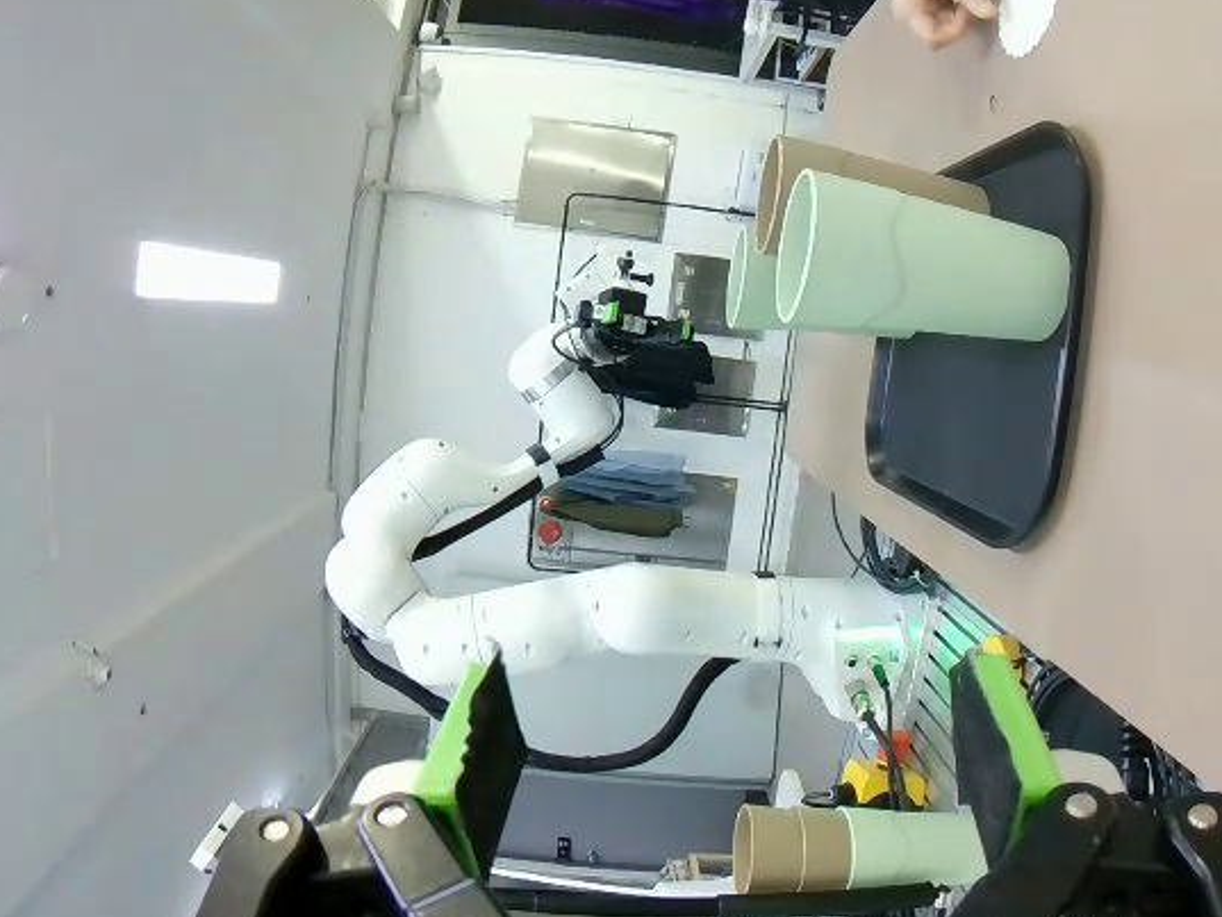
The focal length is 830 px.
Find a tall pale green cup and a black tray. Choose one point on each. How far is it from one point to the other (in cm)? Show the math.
Tall pale green cup: at (874, 258), depth ≈ 41.6 cm
Black tray: at (965, 412), depth ≈ 57.0 cm
Gap in the image plane ≈ 11.8 cm
Depth gap = 57.0 − 41.6 = 15.4 cm
Distance = √(gap in the image plane² + depth gap²) = √(11.8² + 15.4²) = 19.4 cm
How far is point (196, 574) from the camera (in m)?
2.519
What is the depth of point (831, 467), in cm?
92.2
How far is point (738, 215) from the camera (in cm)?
430.1
